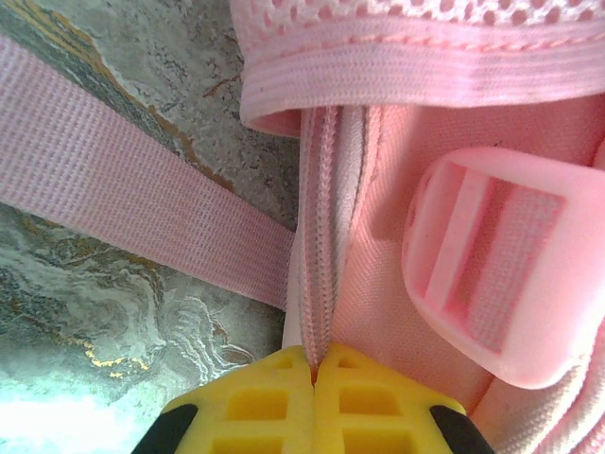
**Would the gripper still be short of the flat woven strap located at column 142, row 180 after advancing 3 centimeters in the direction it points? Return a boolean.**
false

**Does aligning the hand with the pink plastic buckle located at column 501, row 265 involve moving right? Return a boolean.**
true

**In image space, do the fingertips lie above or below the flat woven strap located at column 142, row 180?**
In the picture, the fingertips are below the flat woven strap located at column 142, row 180.

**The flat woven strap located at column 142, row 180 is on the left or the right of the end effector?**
In the photo, the flat woven strap located at column 142, row 180 is found to the left of the gripper.

